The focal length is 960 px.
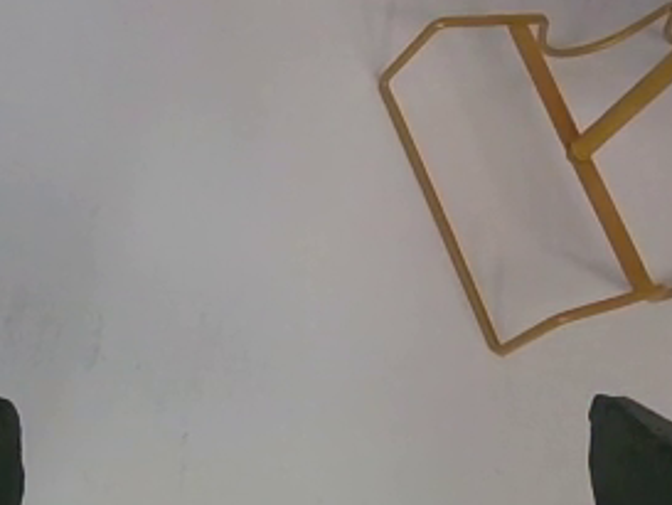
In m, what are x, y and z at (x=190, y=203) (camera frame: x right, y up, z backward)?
(-0.062, 0.021, -0.413)

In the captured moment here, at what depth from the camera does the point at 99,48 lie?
1.401 ft

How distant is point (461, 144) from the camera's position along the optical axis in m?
0.49

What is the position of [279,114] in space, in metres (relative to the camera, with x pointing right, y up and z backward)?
(-0.027, 0.064, -0.452)

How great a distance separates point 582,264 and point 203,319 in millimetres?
205

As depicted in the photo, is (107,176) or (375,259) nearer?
(107,176)

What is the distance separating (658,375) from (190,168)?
0.828ft

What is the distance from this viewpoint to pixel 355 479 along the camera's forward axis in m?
0.39

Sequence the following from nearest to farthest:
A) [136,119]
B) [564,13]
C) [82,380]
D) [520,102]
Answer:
[82,380]
[136,119]
[520,102]
[564,13]

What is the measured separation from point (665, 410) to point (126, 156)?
11.24 inches

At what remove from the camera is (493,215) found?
47.9 cm

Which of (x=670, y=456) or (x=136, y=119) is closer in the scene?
(x=670, y=456)

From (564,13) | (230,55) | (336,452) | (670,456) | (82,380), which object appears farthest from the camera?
(564,13)

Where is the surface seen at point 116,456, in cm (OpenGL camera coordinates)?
(-8.2, -7.7, -35.5)

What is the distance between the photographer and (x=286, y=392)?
393mm

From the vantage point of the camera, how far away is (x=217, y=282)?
402 millimetres

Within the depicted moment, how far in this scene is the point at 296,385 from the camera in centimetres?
39.7

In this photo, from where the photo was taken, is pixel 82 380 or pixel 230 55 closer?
pixel 82 380

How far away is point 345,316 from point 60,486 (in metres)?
0.14

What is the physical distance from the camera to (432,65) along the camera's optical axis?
505 millimetres

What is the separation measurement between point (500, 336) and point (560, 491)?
7.5cm

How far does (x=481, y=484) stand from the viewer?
1.353ft

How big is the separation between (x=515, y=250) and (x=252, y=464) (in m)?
0.18
